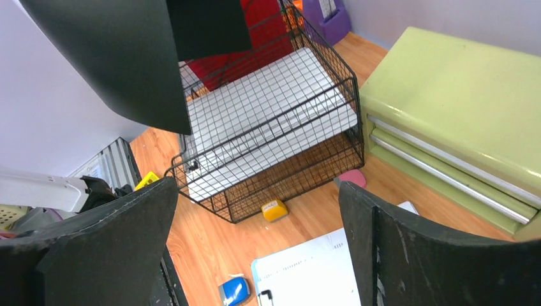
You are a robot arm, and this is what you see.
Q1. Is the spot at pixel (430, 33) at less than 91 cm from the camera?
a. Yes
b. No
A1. a.

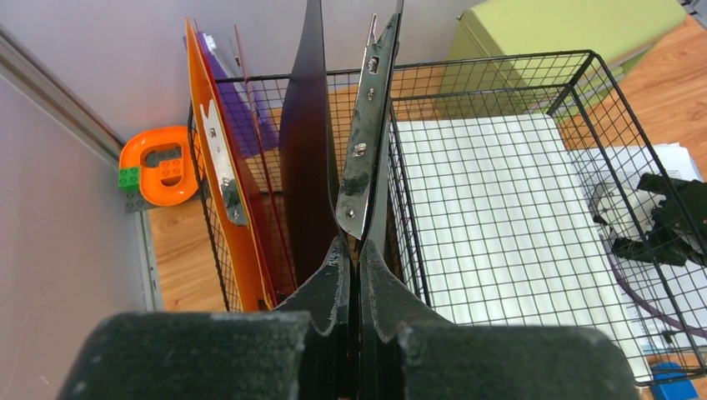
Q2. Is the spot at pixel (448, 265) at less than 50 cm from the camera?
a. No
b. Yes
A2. b.

